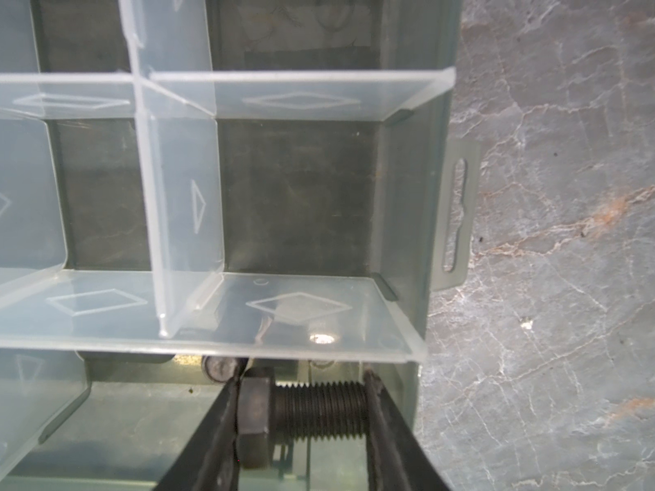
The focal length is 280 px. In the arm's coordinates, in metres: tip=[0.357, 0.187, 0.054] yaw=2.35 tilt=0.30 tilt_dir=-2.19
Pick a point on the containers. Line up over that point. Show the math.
Containers: pixel (281, 327)
Where the gripper would land: (299, 395)
Error right in the image: about -0.006 m
Error up in the image: about 0.025 m
Image right, in the arm's axes = (cos(yaw), sin(yaw)) = (cos(2.35), sin(2.35)) = (-0.703, 0.711)
Image up, in the arm's axes = (-sin(yaw), cos(yaw)) = (-0.711, -0.703)
Move = error right * image right + error up * image up = -0.006 * (-0.703, 0.711) + 0.025 * (-0.711, -0.703) = (-0.014, -0.022) m
Goal = tip + move = (0.357, 0.187) + (-0.014, -0.022) = (0.343, 0.165) m
Distance to move = sqrt((-0.014)^2 + (-0.022)^2) = 0.026 m
Lined up to begin with (within 0.02 m)? 0.026 >= 0.02, so no
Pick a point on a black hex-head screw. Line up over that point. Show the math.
Black hex-head screw: pixel (319, 410)
Where the gripper would land: (299, 395)
Error right in the image: about 0.006 m
Error up in the image: about -0.001 m
Image right, in the arm's axes = (cos(yaw), sin(yaw)) = (cos(2.35), sin(2.35)) = (-0.703, 0.711)
Image up, in the arm's axes = (-sin(yaw), cos(yaw)) = (-0.711, -0.703)
Move = error right * image right + error up * image up = 0.006 * (-0.703, 0.711) + (-0.001) * (-0.711, -0.703) = (-0.004, 0.005) m
Goal = tip + move = (0.357, 0.187) + (-0.004, 0.005) = (0.353, 0.192) m
Distance to move = sqrt((-0.004)^2 + 0.005^2) = 0.006 m
Lined up to begin with (within 0.02 m)? 0.006 < 0.02, so yes
